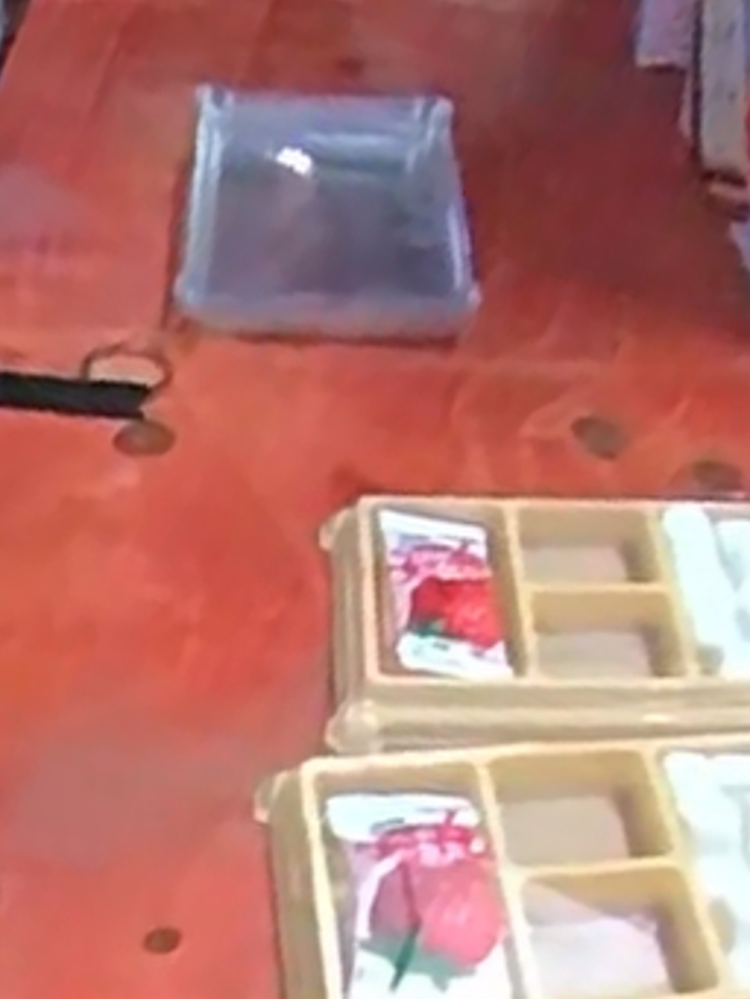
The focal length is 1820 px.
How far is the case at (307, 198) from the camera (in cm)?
55.3
